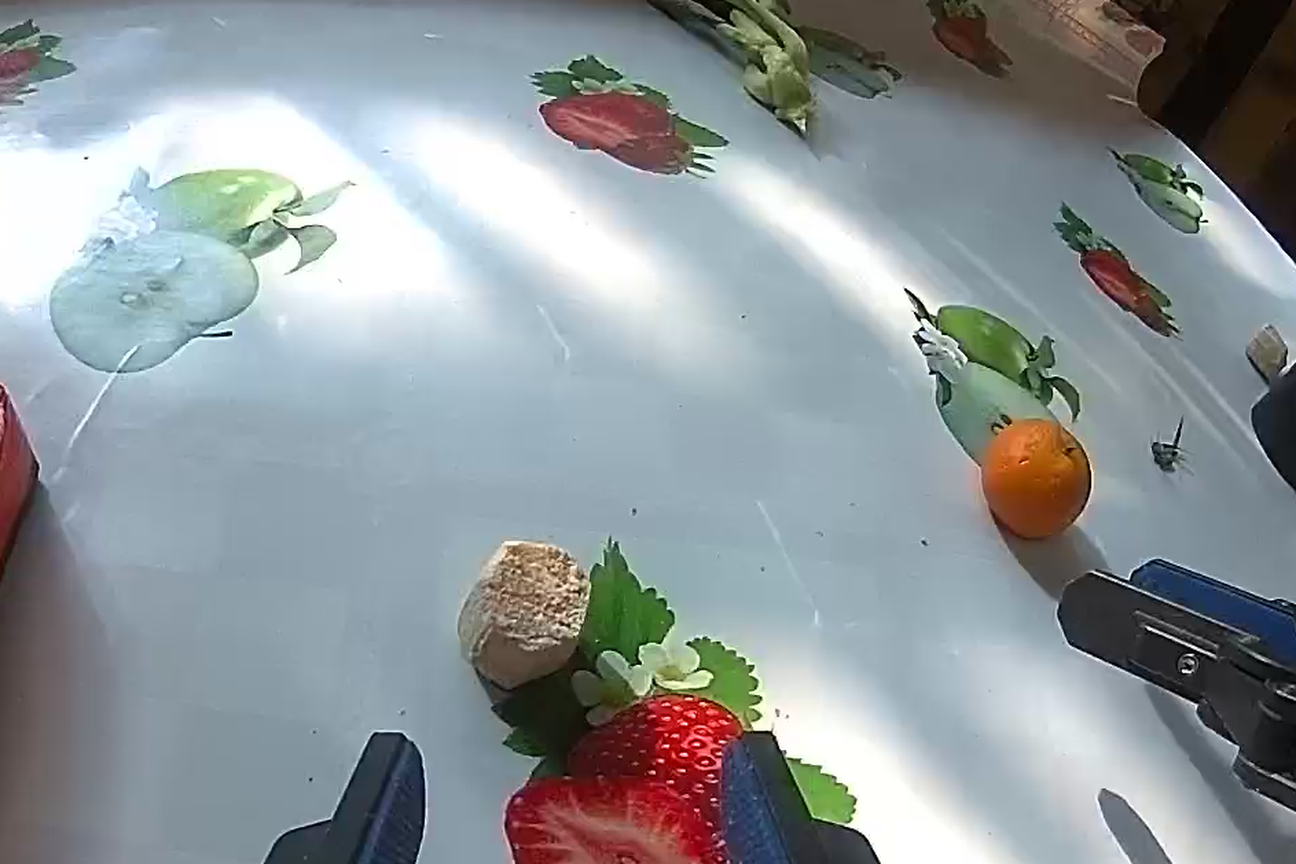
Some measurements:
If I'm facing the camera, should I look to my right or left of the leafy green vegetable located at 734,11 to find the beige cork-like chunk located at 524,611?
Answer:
Right
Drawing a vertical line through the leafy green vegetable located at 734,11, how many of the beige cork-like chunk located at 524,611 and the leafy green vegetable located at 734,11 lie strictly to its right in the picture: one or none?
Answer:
None
